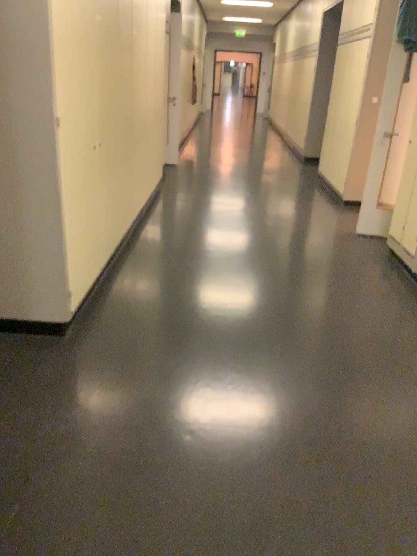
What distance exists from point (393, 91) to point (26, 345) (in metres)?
3.68

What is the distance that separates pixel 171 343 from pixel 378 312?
4.70ft

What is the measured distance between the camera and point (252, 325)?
2816mm

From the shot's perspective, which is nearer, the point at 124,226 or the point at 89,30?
the point at 89,30

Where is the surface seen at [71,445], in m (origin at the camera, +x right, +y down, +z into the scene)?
(-0.54, 0.69, 1.85)

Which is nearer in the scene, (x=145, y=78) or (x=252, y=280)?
(x=252, y=280)

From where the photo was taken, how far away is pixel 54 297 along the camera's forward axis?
2.50m

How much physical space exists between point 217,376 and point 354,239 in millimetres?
2733

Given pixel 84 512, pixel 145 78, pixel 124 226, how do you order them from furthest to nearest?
pixel 145 78, pixel 124 226, pixel 84 512

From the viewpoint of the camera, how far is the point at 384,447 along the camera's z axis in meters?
1.96

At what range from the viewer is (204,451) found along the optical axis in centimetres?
186

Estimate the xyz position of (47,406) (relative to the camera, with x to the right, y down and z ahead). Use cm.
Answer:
(-70, 59, 206)

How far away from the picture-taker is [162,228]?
4.45 metres

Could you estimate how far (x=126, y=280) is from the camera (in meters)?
3.33

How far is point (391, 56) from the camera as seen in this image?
414 cm

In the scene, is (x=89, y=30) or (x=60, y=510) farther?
(x=89, y=30)

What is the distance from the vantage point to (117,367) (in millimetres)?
2355

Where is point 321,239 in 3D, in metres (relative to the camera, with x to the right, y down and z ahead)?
(1.08, -0.31, 4.45)

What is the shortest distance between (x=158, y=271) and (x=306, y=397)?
1645mm

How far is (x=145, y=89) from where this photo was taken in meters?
4.42

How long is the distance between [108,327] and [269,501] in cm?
141

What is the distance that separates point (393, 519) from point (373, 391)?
744 mm

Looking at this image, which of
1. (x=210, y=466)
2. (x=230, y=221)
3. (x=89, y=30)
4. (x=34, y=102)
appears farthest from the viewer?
(x=230, y=221)
